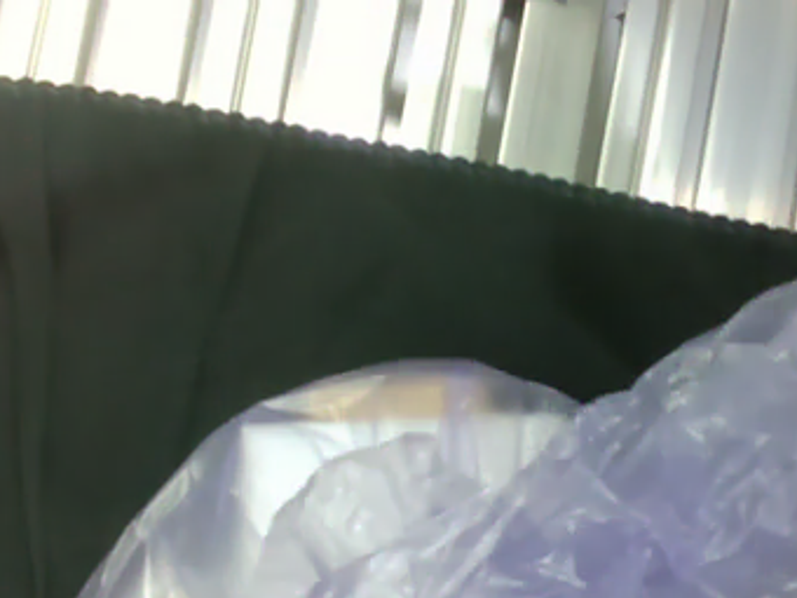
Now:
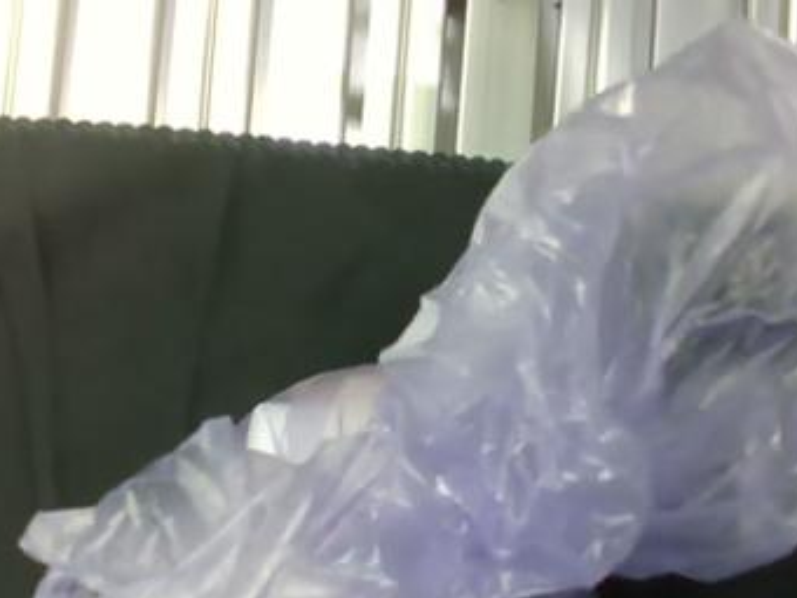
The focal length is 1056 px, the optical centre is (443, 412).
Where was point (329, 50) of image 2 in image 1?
[374, 43]
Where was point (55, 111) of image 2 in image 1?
[80, 78]
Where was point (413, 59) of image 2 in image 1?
[462, 60]
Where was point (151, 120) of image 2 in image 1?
[180, 98]
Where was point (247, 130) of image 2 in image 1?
[280, 117]
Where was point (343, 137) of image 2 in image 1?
[380, 134]
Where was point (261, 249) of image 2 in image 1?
[282, 245]
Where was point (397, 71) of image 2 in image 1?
[444, 71]
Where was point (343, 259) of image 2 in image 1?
[368, 263]
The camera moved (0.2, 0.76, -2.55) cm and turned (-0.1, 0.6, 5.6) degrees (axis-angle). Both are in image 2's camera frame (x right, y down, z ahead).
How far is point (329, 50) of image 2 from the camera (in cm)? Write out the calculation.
Same point in image 1: (374, 43)
Lens distortion: small
Without the rotation = (374, 43) rotated by (0.1, -0.6, -5.6) degrees = (327, 50)
Shift in x = 327 - 329 = -2 px, too small to triangulate
Depth ~ 44.4 cm
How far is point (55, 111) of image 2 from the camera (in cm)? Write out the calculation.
Same point in image 1: (80, 78)
Lens distortion: small
Without the rotation = (80, 78) rotated by (0.1, -0.6, -5.6) degrees = (36, 112)
Shift in x = 36 - 55 = -19 px
Pixels from centre = 36 - 443 = -407 px
Depth = (focal length * move right - pixels from centre * move ahead) / shift = (1056 * 0.2 - (-407) * (-2.55)) / (-19) = (211.2 - 1037.85) / (-19) = -826.65 / (-19) = 43.5 cm
